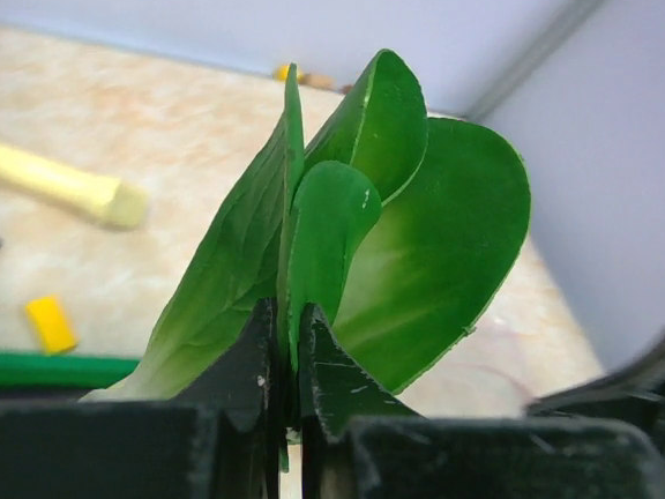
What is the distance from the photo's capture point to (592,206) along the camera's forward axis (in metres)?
0.863

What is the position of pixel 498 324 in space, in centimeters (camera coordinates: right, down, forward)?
(23.0, 10.4, 71.7)

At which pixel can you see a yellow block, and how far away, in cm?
[49, 324], 39.7 cm

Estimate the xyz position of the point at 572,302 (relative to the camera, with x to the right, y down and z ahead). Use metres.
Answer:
(0.394, 0.087, 0.857)

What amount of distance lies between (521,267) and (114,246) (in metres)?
0.620

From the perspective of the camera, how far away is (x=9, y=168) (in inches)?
16.99

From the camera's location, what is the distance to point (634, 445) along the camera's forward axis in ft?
0.109

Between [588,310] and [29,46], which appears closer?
[29,46]

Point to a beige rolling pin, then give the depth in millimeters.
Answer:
(12,170), 432 millimeters

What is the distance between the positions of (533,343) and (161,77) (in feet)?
2.073

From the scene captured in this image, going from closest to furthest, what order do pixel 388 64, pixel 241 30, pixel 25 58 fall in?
pixel 388 64
pixel 25 58
pixel 241 30

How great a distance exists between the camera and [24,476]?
2.9cm

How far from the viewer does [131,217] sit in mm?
470

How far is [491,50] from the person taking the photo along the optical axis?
0.918m

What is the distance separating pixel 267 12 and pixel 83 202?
0.405 meters

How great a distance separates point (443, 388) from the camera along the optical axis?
1.975 feet

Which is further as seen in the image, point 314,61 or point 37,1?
point 314,61

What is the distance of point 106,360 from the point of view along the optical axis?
14.13 inches

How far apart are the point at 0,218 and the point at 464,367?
0.541 meters
